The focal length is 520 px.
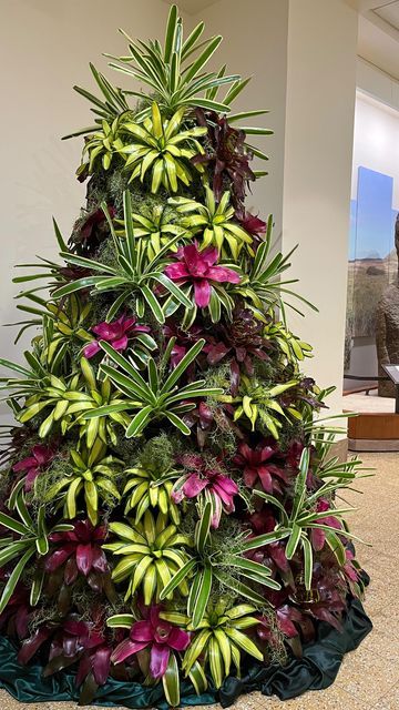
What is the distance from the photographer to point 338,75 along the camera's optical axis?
3.50 meters

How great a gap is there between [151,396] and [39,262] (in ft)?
5.33

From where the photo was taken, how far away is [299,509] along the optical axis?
187 centimetres

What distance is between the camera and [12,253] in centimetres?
285

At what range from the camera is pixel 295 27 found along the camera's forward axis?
3.14m

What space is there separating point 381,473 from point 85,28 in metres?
3.61

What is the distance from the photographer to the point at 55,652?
1.71 m

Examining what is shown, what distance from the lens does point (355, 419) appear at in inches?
175

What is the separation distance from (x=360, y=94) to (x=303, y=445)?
185 inches

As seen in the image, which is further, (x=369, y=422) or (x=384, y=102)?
(x=384, y=102)

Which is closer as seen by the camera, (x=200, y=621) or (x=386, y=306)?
(x=200, y=621)

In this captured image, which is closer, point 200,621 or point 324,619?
point 200,621

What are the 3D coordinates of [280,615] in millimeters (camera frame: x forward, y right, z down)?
(1825, 284, 905)

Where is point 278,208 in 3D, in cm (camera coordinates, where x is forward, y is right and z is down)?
(321, 49, -90)

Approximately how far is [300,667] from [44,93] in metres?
3.01

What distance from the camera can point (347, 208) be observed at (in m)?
3.70

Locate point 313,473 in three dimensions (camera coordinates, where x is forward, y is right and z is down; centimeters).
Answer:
(214, 46, 48)

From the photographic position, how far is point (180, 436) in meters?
1.81

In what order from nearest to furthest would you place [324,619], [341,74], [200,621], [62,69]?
1. [200,621]
2. [324,619]
3. [62,69]
4. [341,74]

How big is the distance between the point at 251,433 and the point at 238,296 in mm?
518

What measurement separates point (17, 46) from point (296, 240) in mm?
1908

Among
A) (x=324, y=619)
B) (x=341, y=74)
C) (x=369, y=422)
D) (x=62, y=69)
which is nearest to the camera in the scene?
(x=324, y=619)

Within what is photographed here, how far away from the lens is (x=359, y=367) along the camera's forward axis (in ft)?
20.1
